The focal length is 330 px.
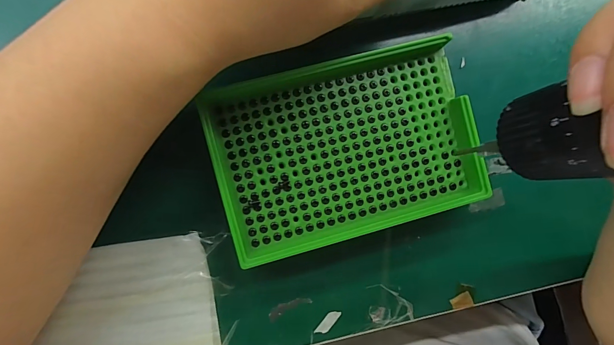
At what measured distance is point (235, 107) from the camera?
0.173m

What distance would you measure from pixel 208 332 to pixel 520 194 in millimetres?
200

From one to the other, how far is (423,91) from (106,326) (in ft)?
0.701

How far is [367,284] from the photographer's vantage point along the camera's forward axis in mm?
194

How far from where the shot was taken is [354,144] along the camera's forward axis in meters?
0.179

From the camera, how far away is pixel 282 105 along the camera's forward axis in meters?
0.175

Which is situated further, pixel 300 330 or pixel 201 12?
pixel 300 330

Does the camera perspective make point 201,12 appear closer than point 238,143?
Yes

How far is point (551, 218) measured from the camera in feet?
0.635

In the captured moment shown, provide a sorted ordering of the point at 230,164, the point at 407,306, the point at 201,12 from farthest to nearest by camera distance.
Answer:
the point at 407,306 > the point at 230,164 > the point at 201,12

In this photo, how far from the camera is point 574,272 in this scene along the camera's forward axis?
190mm

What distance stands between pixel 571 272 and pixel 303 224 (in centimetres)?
16.0

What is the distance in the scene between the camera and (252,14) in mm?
115

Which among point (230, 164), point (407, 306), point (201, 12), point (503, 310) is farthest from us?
point (503, 310)

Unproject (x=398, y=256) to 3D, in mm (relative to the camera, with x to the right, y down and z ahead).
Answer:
(55, 50, 196)

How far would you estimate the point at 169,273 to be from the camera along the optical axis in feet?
0.588

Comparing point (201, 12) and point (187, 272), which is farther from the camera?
point (187, 272)

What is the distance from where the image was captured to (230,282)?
0.186 metres

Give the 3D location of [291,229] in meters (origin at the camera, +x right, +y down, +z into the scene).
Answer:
(-0.009, 0.031, 0.176)

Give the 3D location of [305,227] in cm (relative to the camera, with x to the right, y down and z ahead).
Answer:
(-0.1, 3.0, 17.7)

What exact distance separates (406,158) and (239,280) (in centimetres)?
11.7

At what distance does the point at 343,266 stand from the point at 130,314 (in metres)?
0.119

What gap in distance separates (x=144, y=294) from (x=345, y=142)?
13.6 cm
